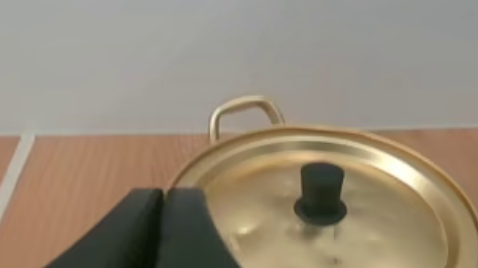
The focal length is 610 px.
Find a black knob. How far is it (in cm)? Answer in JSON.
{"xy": [320, 206], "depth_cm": 31.7}
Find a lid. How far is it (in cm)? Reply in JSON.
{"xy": [358, 237], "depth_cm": 31.2}
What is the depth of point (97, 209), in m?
0.456
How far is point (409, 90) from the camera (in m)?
0.532
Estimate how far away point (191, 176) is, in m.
0.367
